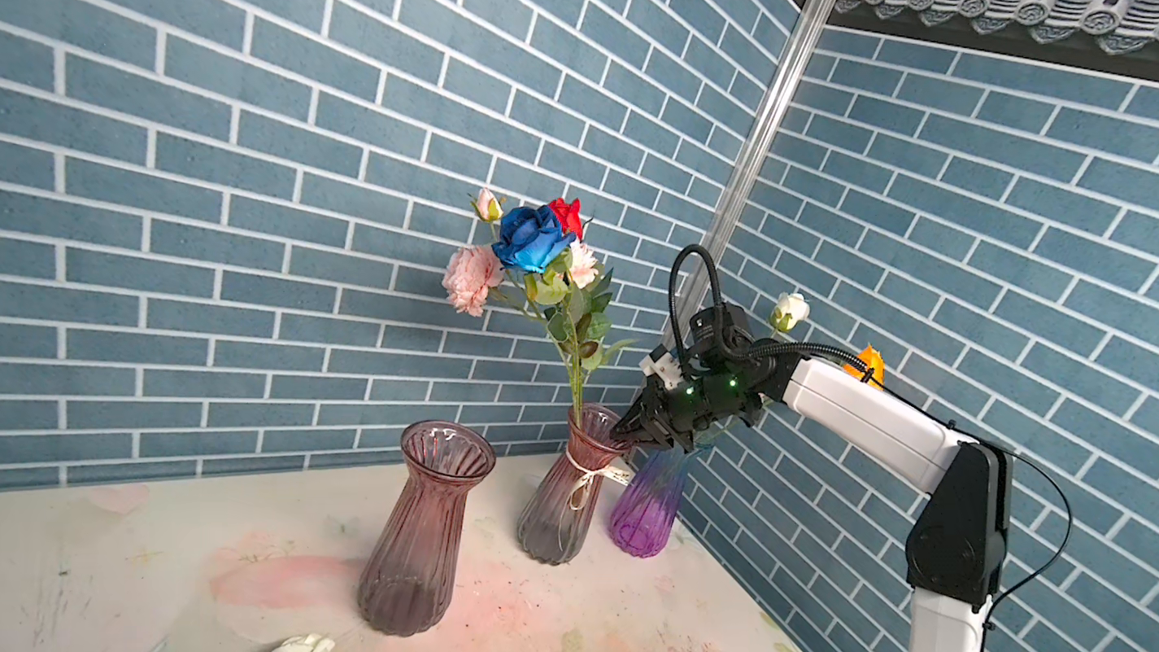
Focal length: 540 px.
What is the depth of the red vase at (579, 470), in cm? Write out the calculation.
Physical size ≈ 22.9 cm
Edges: (537, 559), (609, 410)
Apparent size = √((609 - 537)² + (559 - 410)²) = 165 px
Depth = focal length × physical size / apparent size = 540 × 22.9 / 165 = 74.9 cm
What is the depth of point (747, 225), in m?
1.04
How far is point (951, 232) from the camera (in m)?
0.79
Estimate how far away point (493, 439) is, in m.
1.00
